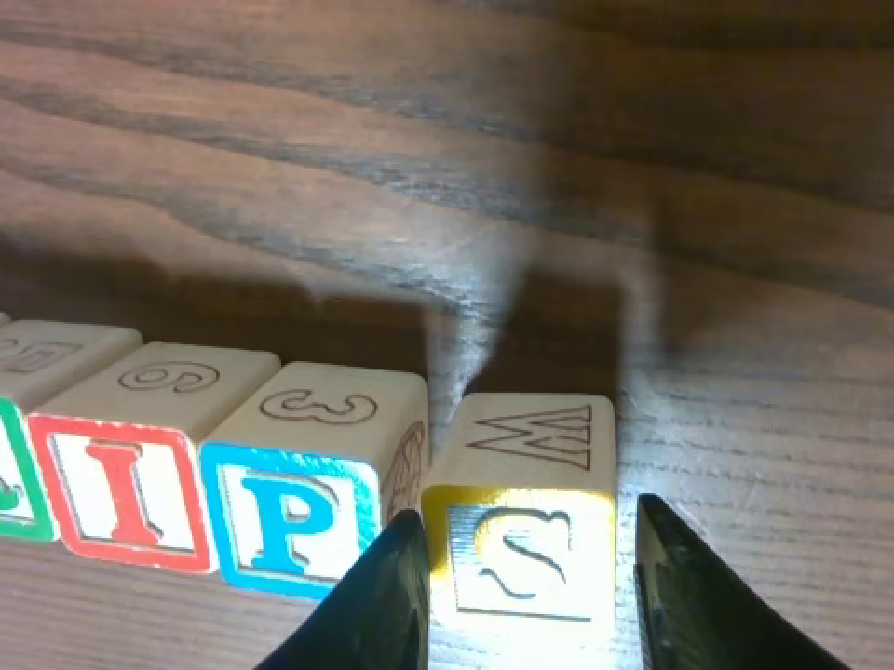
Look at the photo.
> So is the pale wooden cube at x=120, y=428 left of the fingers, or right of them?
Left, no doubt.
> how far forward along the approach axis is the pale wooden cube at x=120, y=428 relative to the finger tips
0.9 centimeters ahead.
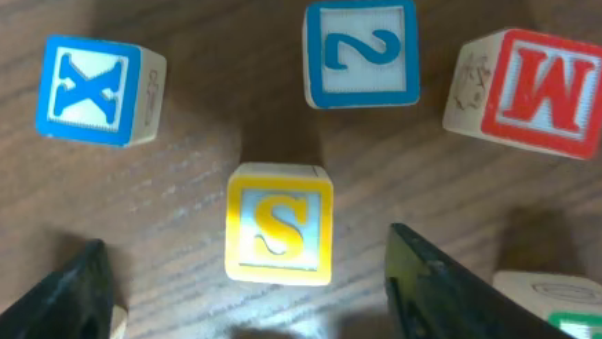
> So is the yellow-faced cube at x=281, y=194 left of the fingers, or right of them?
Right, no doubt.
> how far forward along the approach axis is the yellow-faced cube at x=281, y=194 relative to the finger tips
3.2 centimeters ahead.
